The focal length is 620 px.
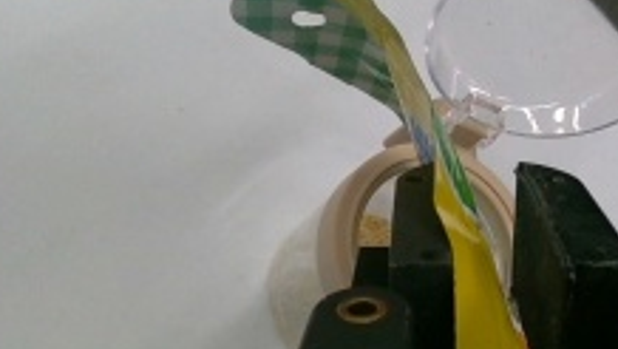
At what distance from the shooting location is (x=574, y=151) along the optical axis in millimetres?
360

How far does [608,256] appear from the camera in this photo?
7.4 cm

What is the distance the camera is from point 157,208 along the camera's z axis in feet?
0.918

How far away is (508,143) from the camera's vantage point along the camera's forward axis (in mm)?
348

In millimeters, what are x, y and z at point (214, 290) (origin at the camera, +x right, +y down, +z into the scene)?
(-40, 50, 274)

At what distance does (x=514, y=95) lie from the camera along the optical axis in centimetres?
21.0

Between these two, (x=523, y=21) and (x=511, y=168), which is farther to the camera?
(x=511, y=168)

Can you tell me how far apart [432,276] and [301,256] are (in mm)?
212

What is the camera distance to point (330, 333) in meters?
0.071

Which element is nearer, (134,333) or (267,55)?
(134,333)

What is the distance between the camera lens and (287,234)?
0.292 meters

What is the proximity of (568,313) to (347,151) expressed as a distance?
0.796ft

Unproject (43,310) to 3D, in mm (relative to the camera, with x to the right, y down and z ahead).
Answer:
(-100, 53, 255)

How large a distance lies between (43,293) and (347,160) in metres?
0.144

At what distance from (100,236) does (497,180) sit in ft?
0.536

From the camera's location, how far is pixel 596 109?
0.203m

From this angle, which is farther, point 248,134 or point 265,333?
point 248,134

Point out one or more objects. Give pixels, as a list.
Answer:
- clear lid [559, 41]
